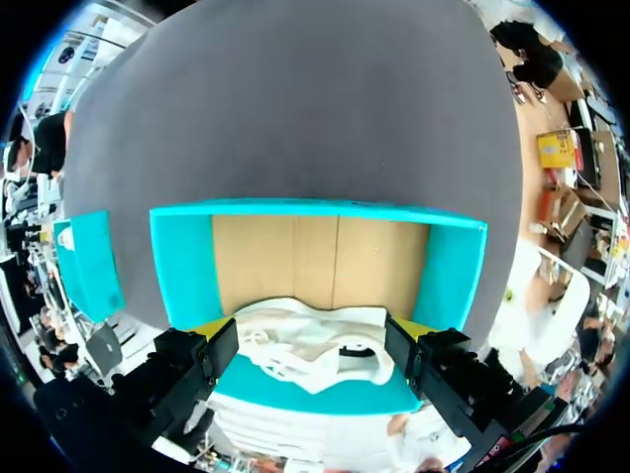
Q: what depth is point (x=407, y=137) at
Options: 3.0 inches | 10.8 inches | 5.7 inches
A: 10.8 inches
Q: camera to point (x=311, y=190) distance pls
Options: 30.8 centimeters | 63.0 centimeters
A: 30.8 centimeters
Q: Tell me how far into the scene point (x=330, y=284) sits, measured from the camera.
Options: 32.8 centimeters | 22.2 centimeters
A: 32.8 centimeters
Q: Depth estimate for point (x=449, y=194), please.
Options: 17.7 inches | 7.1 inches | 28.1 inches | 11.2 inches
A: 11.2 inches
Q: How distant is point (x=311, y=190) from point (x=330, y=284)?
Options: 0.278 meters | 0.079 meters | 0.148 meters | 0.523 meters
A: 0.148 meters
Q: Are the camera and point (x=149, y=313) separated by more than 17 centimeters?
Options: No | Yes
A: Yes
